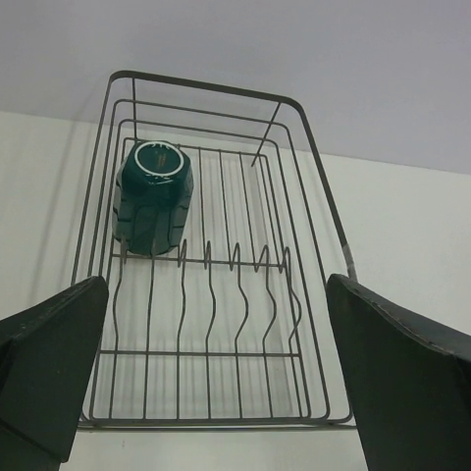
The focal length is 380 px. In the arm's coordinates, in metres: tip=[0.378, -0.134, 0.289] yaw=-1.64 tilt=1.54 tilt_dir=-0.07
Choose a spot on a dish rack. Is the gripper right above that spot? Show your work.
Dish rack: pixel (218, 340)
Where the gripper would land: (156, 421)
Offset right in the image ≈ 0.060 m
Offset up in the image ≈ 0.090 m
Image right, in the arm's axes = (cos(yaw), sin(yaw)) = (cos(-1.64), sin(-1.64)) = (-0.069, -0.998)
Image up, in the arm's axes = (-sin(yaw), cos(yaw)) = (0.998, -0.069)
Move = offset right × image right + offset up × image up = 0.060 × (-0.069, -0.998) + 0.090 × (0.998, -0.069) = (0.086, -0.066) m
Goal = tip + move = (0.378, -0.134) + (0.086, -0.066) = (0.464, -0.200) m
Distance to move = √(0.086² + (-0.066)²) = 0.108 m
Lined up (within 0.02 m)? 0.108 ≥ 0.02, so no
